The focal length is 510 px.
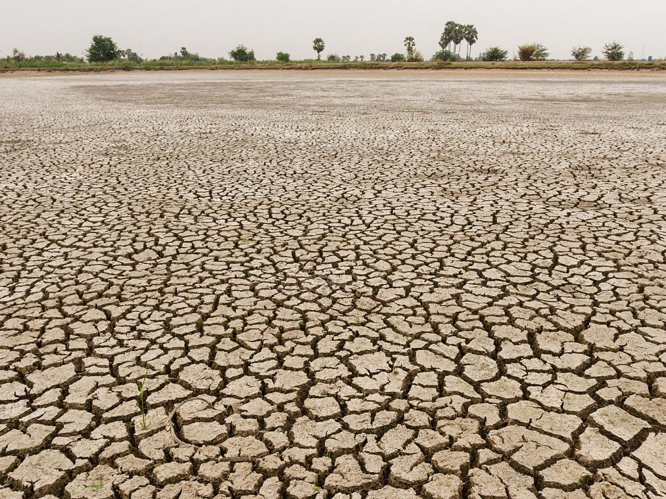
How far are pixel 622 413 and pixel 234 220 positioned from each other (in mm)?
3502

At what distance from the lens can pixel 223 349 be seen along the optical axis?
2658 mm

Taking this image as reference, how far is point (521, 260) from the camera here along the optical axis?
3721mm

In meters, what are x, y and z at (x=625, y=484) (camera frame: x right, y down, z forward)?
(1.03, 0.83, 1.78)

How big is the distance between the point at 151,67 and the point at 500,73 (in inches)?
1282

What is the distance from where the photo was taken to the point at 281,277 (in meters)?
3.51

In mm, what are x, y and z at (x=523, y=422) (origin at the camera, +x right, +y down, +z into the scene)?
(789, 717, 2090)

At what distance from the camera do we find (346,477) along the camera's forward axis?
1.85 metres

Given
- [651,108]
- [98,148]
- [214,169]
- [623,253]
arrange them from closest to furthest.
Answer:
[623,253] < [214,169] < [98,148] < [651,108]

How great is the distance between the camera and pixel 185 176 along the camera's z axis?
644 centimetres

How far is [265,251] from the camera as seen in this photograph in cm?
398

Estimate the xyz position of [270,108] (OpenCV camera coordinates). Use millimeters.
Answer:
(-1755, -3988, 14367)

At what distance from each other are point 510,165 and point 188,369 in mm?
5693

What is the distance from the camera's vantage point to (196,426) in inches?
83.1

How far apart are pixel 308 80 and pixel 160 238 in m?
26.8

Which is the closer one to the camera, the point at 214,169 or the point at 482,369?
the point at 482,369

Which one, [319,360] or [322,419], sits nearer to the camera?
[322,419]

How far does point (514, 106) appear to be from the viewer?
14.3 m

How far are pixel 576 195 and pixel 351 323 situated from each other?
12.1 ft

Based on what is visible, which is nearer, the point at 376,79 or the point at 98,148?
the point at 98,148

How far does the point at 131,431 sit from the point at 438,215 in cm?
345

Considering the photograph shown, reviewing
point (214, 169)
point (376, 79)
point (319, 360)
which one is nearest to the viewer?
point (319, 360)

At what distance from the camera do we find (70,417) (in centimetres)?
216
